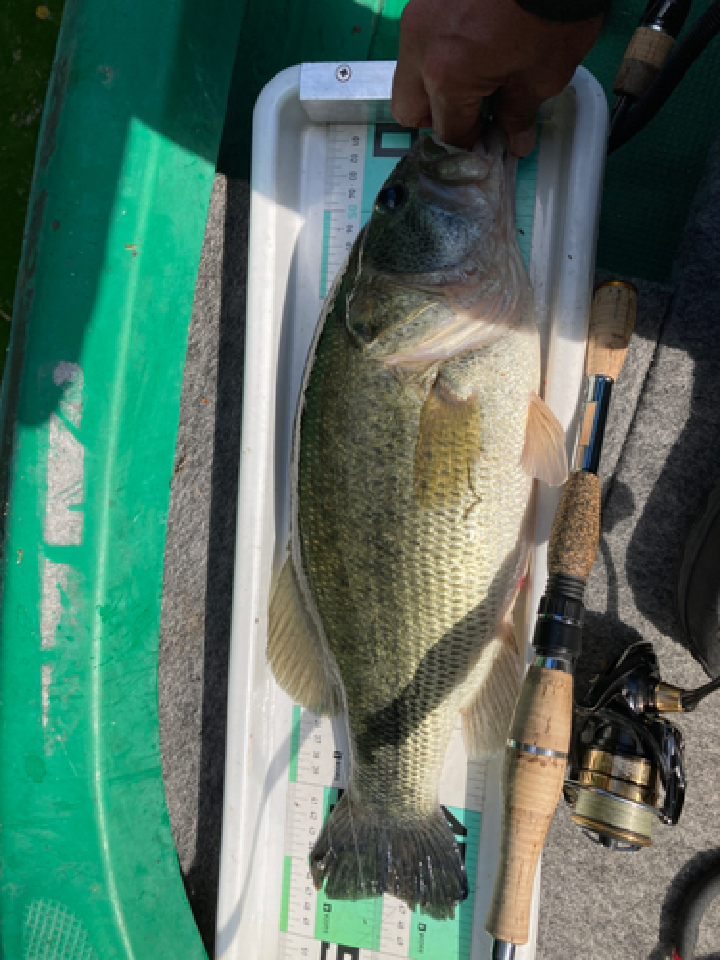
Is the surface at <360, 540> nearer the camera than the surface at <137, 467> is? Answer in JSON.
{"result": true}
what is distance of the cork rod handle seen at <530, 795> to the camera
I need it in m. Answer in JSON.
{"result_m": 0.463}
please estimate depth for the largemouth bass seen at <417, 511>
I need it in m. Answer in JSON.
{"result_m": 0.502}
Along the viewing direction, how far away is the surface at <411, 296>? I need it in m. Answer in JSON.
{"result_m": 0.506}
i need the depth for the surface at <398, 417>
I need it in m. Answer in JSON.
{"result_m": 0.501}
